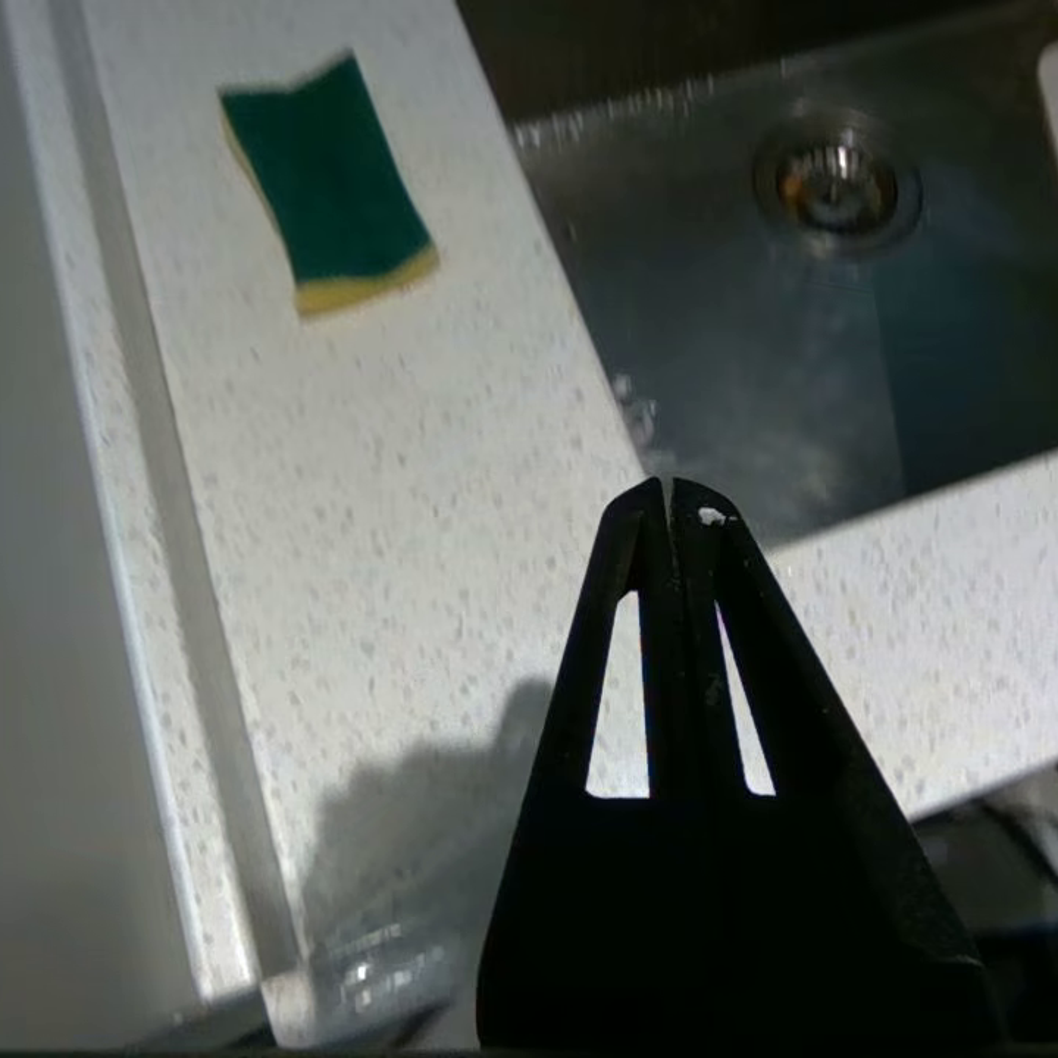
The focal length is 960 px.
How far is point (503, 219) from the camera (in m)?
0.379
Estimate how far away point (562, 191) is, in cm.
65.3
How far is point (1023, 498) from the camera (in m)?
0.347
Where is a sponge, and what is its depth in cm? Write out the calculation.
Pixel: (331, 182)
Endpoints: (266, 205), (393, 155)
Span in pixels = sqrt((393 - 266)**2 + (205 - 155)**2) = 136 px
Physical span ~ 5.1 cm
Distance from the camera = focal length * physical span / span in pixels = 960 * 5.1 / 136 = 36.0 cm
